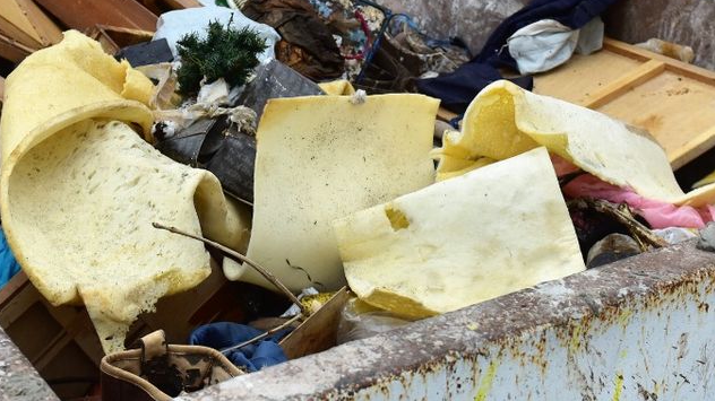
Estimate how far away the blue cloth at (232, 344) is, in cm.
184.4
